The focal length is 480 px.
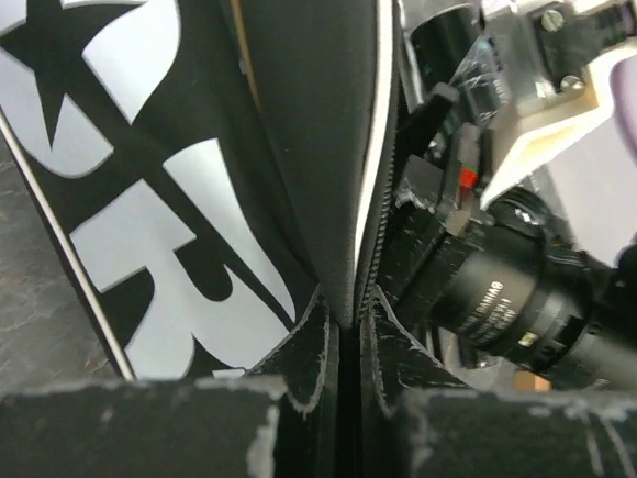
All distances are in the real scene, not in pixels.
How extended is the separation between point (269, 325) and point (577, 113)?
135 mm

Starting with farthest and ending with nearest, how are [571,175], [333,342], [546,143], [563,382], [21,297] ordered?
1. [571,175]
2. [21,297]
3. [563,382]
4. [546,143]
5. [333,342]

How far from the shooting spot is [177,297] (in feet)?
0.671

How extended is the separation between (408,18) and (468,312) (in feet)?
1.317

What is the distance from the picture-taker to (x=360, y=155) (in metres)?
0.110

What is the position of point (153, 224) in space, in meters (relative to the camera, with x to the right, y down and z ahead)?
(-0.067, -0.006, 0.201)

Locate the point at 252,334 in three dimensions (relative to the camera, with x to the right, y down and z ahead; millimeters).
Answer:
(-27, 39, 197)

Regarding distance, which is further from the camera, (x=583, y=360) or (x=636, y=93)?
(x=636, y=93)

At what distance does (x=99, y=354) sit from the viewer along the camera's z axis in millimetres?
260

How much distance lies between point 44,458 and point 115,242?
18.3 centimetres

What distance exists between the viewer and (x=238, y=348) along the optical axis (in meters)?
0.201

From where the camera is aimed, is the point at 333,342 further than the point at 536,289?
No

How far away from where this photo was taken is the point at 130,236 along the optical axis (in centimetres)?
20.3

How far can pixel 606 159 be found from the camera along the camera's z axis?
0.579m

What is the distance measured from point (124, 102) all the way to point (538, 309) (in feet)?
0.601

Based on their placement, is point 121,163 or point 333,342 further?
point 121,163

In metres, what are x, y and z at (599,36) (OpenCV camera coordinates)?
(0.081, -0.058, 0.129)

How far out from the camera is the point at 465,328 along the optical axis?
0.186 meters

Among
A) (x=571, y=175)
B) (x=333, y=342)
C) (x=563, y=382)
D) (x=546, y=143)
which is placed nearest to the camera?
(x=333, y=342)

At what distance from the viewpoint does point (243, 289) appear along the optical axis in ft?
0.635

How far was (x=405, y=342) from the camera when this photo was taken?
0.315 feet

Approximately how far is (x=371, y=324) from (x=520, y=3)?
10.1cm
